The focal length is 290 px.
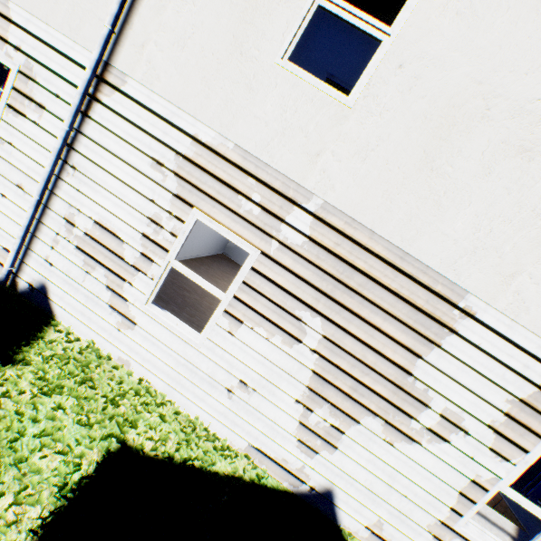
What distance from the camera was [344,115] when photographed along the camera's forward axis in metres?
3.35

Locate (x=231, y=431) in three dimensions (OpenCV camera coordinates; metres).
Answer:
(-0.55, 2.28, 4.02)

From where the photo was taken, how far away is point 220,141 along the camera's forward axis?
3596 mm

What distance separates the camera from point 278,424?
389 cm

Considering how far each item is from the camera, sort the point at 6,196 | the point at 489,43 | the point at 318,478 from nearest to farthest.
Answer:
the point at 489,43 < the point at 318,478 < the point at 6,196

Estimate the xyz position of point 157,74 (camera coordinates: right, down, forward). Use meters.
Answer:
(-1.41, -2.42, 3.63)

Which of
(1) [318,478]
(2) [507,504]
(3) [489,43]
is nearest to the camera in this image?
(3) [489,43]

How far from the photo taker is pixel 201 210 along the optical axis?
373 cm

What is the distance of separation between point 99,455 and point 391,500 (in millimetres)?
3630

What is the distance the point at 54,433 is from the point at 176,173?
3.14 metres

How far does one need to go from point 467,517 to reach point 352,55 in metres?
7.42

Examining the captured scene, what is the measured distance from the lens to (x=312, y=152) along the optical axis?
3443 mm

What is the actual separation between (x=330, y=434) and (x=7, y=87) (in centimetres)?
640

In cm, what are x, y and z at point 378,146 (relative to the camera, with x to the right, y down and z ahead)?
(121, -139, 333)

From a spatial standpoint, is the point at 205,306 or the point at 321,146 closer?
the point at 321,146

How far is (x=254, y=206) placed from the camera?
3617 millimetres

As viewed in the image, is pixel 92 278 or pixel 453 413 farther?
pixel 92 278

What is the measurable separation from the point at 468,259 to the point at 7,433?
4996 millimetres

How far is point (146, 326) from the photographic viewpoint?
4.04m

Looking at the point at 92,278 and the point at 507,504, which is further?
the point at 507,504

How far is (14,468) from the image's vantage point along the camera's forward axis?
2.44 m

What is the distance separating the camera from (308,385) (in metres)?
3.76

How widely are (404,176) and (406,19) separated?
1588 mm
